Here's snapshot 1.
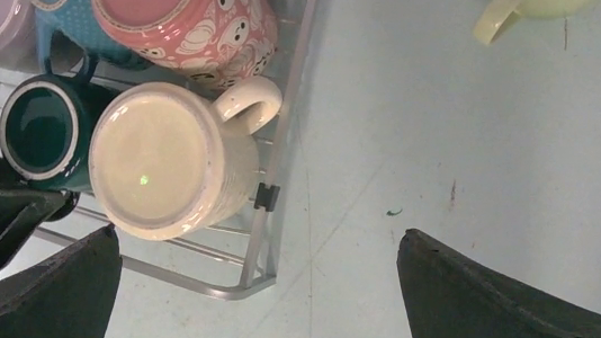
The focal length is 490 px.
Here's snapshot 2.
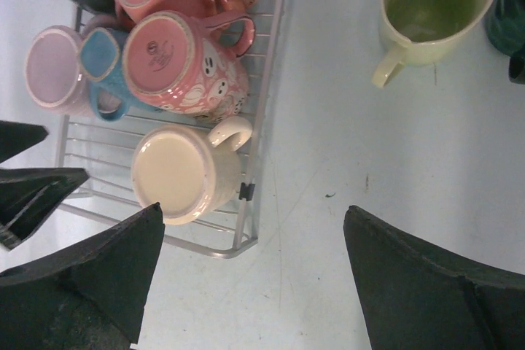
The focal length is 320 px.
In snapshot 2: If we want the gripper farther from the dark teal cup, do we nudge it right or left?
Left.
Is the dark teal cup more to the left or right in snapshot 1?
Left.
